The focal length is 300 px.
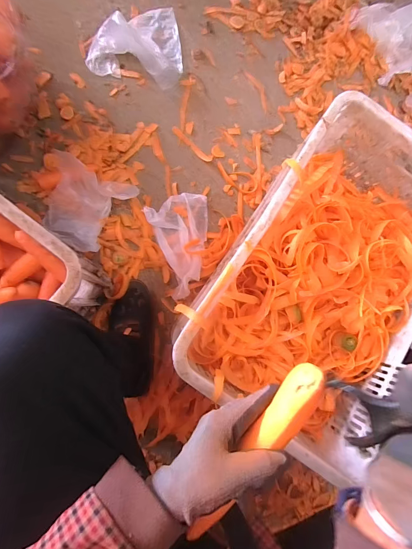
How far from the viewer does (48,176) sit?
0.630 m

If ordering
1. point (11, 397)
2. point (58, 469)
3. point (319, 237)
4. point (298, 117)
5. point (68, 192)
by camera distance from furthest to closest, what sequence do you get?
point (298, 117), point (68, 192), point (319, 237), point (58, 469), point (11, 397)

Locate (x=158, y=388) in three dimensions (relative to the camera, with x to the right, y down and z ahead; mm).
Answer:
(-103, 247, 644)

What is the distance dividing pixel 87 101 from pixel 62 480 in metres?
0.739

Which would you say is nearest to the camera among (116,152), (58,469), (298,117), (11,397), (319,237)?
(11,397)

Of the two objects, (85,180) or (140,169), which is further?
(140,169)

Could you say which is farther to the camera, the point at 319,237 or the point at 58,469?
the point at 319,237

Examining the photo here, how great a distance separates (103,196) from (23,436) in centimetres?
50.5

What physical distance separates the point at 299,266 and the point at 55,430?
39.9cm

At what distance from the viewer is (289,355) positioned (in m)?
0.513

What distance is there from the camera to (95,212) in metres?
0.641

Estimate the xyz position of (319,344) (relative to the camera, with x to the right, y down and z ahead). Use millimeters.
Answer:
(206, 127, 539)

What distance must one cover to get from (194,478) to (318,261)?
0.376 m

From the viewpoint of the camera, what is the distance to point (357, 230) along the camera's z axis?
0.511 metres

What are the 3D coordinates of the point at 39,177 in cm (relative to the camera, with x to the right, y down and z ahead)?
(-34.8, -20.3, 61.9)

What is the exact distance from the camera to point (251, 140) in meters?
0.735

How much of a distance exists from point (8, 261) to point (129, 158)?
346 millimetres

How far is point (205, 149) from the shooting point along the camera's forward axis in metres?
0.718

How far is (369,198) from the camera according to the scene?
0.538m

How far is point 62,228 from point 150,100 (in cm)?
37.1

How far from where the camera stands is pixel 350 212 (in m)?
0.516

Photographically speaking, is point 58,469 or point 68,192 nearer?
point 58,469

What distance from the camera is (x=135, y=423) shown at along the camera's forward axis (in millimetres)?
608
